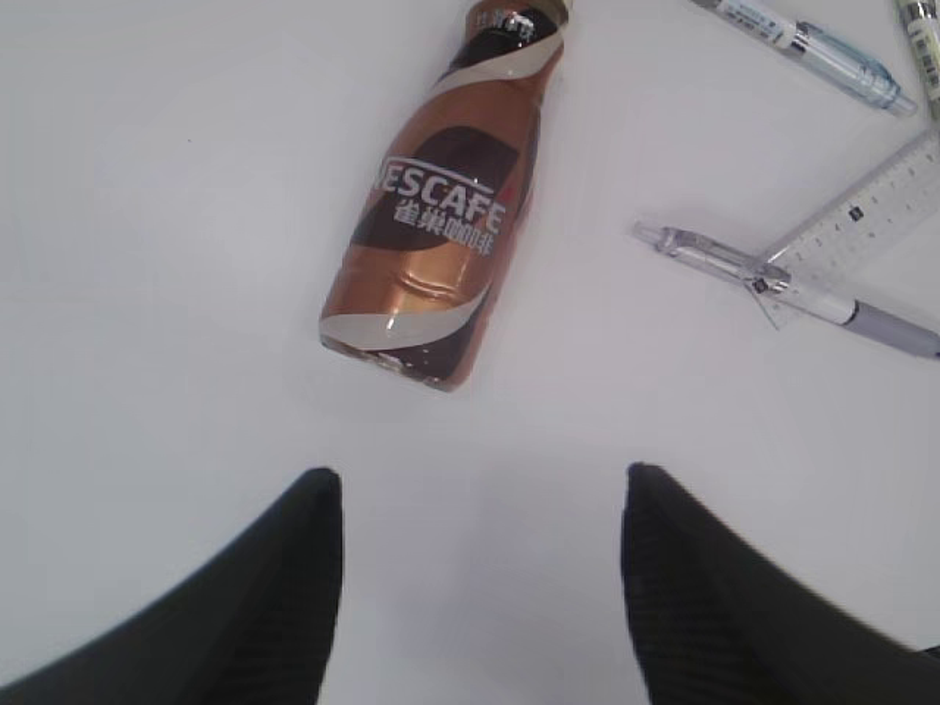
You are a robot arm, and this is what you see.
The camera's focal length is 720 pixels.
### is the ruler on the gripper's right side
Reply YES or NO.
YES.

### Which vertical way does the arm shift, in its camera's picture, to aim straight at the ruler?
Up.

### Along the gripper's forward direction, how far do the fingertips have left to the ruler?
196 millimeters.

